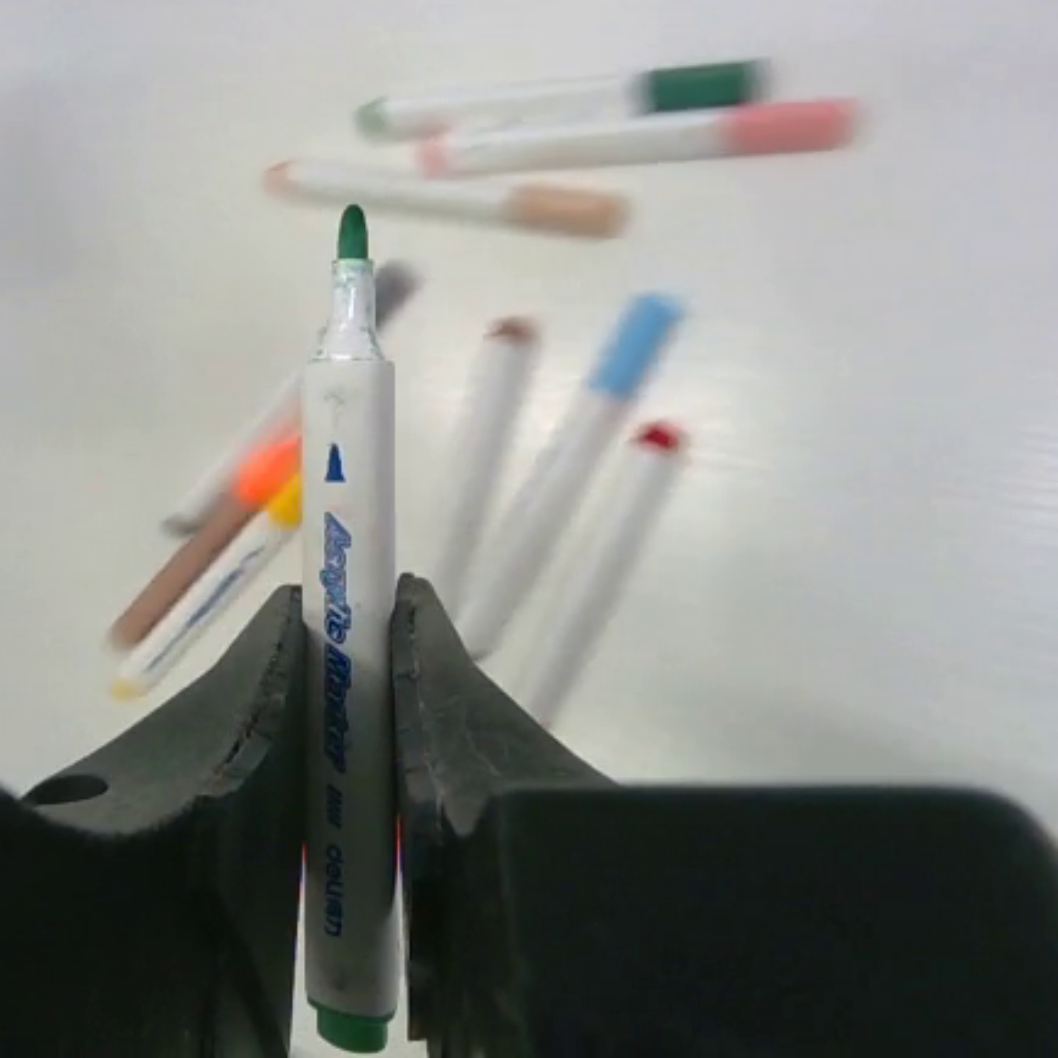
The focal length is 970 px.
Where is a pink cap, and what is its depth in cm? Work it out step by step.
Position in the image: (810, 125)
Opposite edges: (722, 131), (853, 122)
Size in the image = sqrt((853 - 722)^2 + (131 - 122)^2) = 131 px
Real size ≈ 3.3 cm
Depth = focal length * real size / size in the image = 970 * 3.3 / 131 = 24.4 cm
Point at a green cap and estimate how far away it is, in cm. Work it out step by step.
Position in the image: (713, 84)
Opposite edges: (640, 92), (762, 80)
Size in the image = sqrt((762 - 640)^2 + (92 - 80)^2) = 123 px
Real size ≈ 3.2 cm
Depth = focal length * real size / size in the image = 970 * 3.2 / 123 = 25.2 cm
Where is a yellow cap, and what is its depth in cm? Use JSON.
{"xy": [284, 508], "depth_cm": 32.3}
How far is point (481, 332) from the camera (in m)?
0.298
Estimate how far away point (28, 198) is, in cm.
40.1
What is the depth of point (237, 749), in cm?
8.3
